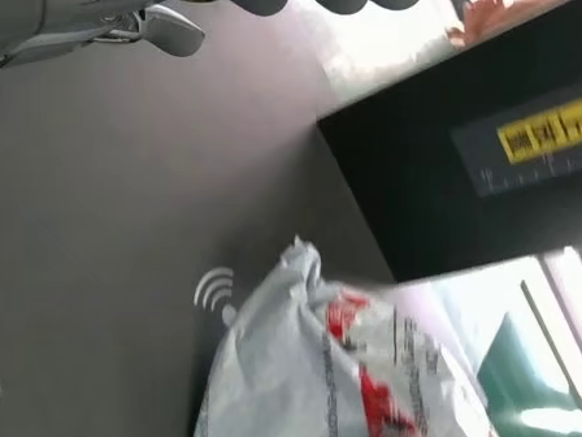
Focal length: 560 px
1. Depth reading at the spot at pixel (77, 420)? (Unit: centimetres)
About 21.6 cm
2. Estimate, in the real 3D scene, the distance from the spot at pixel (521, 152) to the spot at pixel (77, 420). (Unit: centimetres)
About 27.2 cm
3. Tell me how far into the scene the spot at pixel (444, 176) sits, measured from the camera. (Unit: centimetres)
About 36.4 cm
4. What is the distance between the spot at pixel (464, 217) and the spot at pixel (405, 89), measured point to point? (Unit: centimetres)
About 9.0 cm
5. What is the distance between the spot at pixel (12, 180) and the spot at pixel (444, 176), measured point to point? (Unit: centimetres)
About 25.5 cm
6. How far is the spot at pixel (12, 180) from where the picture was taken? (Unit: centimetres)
About 22.3 cm
